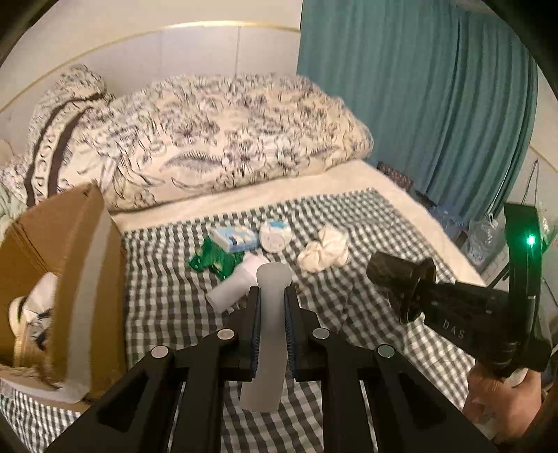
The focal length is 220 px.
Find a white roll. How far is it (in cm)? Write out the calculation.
Position in the image: (232, 287)
Endpoints: (213, 309), (264, 256)
Size in the image = sqrt((264 - 213)^2 + (309 - 256)^2) = 74 px
Real size ≈ 10.1 cm
Depth = focal length * real size / size in the image = 220 * 10.1 / 74 = 30.0 cm
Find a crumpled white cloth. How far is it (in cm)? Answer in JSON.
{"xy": [323, 251], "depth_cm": 32.4}
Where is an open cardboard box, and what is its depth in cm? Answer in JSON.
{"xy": [87, 236], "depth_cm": 18.1}
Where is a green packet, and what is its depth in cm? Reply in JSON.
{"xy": [212, 259], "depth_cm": 30.5}
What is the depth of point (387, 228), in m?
0.40
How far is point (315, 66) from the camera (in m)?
0.94
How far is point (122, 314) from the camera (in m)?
0.23
